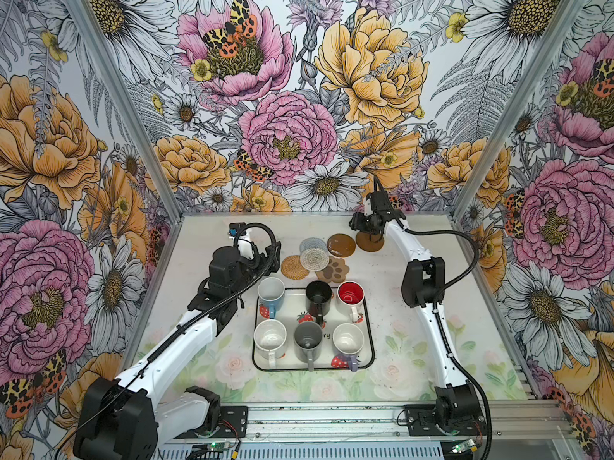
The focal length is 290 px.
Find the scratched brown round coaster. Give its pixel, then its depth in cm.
(341, 245), 114.6 cm
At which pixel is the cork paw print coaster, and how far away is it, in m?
(336, 270), 1.060 m
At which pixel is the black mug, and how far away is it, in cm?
(318, 294), 93.5 cm
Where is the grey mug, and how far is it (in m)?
(308, 336), 0.873 m
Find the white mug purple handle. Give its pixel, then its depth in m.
(348, 339), 0.871 m
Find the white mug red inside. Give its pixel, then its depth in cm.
(349, 295), 96.5 cm
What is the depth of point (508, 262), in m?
0.980
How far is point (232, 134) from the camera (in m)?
1.017
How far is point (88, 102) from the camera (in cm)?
77.6
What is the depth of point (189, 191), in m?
1.207
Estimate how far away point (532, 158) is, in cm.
88.3
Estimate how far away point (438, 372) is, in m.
0.705
